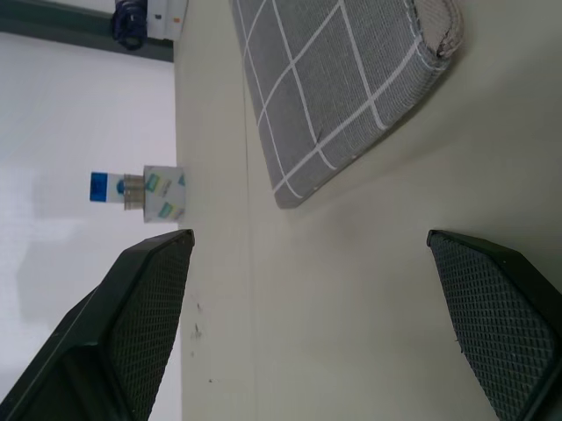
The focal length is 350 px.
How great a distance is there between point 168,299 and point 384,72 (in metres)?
0.09

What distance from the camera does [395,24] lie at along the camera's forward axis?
9.8cm

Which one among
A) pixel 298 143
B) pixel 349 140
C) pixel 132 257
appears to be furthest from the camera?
pixel 298 143

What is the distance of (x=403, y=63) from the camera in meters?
0.10

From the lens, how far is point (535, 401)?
6.3 cm

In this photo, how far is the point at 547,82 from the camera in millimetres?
72

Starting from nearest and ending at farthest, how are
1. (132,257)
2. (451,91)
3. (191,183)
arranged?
(132,257) < (451,91) < (191,183)

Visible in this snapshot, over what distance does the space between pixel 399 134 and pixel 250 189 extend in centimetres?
16.0

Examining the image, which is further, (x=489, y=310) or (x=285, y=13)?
(x=285, y=13)

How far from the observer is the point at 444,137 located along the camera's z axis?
0.314 ft

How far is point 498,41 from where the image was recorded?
8.0 centimetres

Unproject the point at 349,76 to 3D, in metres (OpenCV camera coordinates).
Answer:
(0.024, -0.047, 0.120)

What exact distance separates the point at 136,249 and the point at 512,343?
0.259 feet

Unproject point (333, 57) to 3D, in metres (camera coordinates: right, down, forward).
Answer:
(0.020, -0.057, 0.127)

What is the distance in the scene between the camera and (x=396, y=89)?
3.99 inches

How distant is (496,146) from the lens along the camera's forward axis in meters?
0.08

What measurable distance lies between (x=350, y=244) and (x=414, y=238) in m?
0.03

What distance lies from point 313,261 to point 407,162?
2.88 inches

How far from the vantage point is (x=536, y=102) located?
0.243 ft

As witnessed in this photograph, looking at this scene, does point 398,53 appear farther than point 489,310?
Yes

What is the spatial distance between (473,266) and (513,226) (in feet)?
0.05

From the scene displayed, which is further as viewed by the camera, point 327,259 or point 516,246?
point 327,259

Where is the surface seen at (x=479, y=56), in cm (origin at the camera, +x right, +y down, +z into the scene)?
(4.9, -3.9, 8.5)
